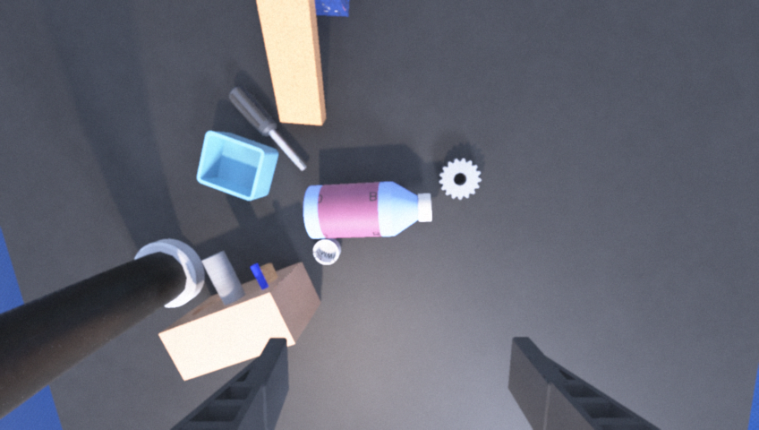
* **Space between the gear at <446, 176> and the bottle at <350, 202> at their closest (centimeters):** 1.5 centimetres
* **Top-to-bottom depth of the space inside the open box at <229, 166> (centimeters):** 3.3 centimetres
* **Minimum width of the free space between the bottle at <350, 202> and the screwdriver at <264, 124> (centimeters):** 2.4 centimetres
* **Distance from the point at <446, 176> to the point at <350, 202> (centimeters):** 11.0 centimetres
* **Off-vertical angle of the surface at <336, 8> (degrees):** 0°
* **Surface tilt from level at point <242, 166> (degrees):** 0°
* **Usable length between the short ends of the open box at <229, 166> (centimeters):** 6.3 centimetres
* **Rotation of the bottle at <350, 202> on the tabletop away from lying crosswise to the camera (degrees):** 4°
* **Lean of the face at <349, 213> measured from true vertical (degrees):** 86°
